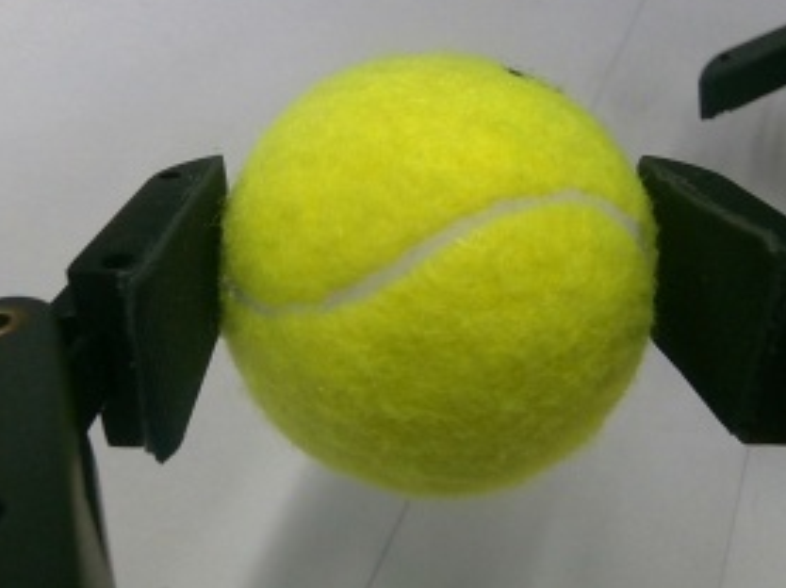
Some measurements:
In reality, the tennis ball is fifty-two millimetres wide.
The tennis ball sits sixty-one millimetres from the camera.
